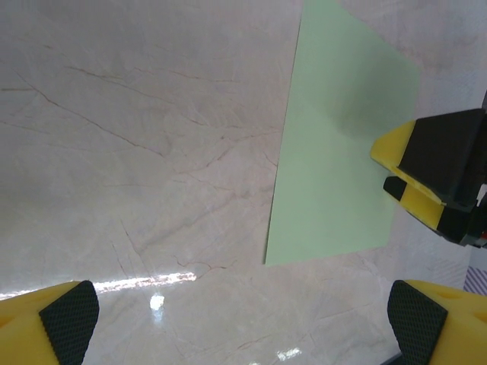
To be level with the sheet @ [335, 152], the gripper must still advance 165 mm.
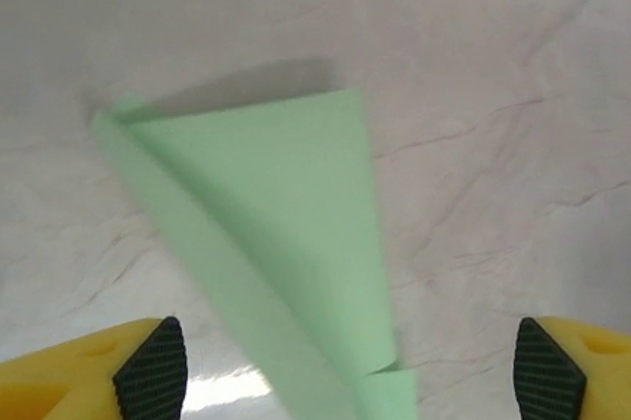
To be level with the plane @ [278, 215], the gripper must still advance 95 mm.
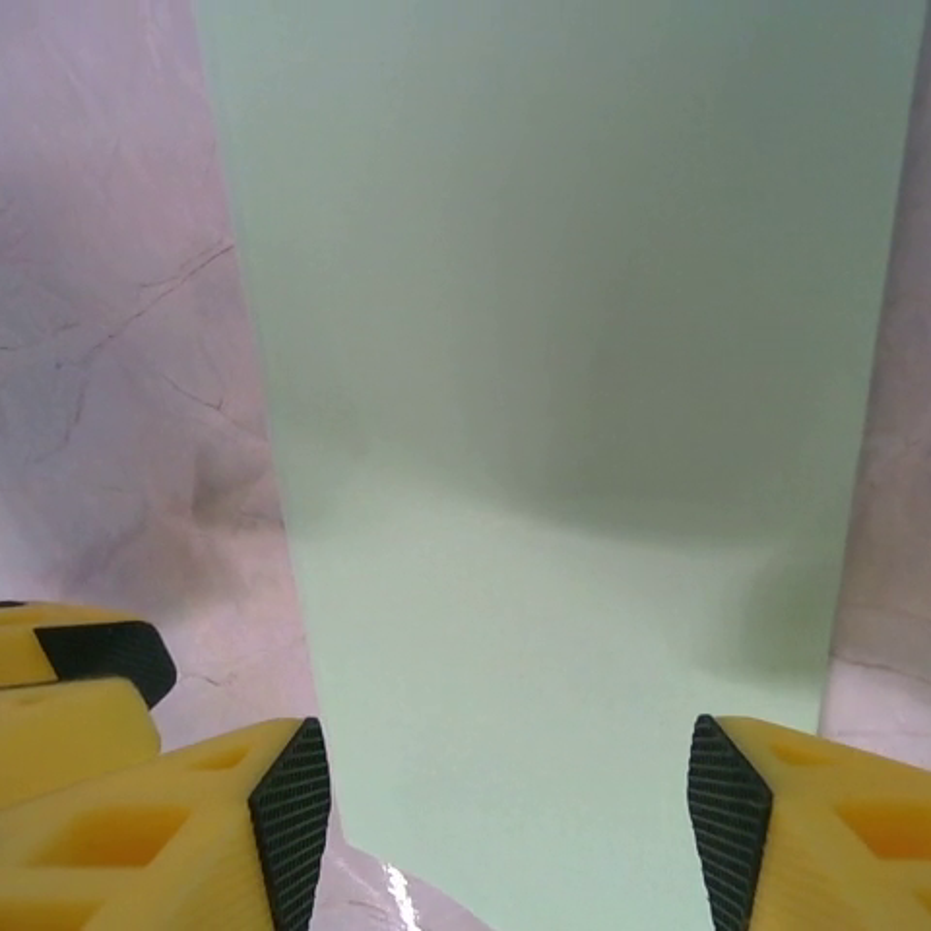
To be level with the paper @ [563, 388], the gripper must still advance 34 mm.
